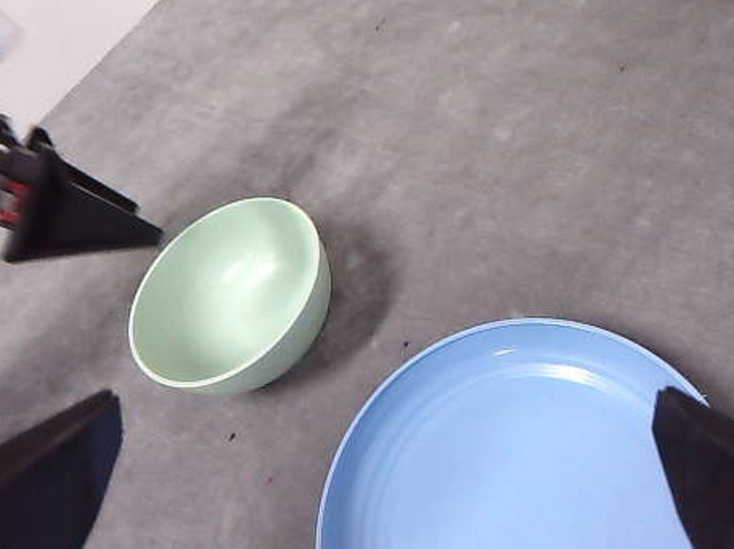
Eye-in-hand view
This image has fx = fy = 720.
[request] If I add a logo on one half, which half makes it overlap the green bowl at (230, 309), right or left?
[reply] left
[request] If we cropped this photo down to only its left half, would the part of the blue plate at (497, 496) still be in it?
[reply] no
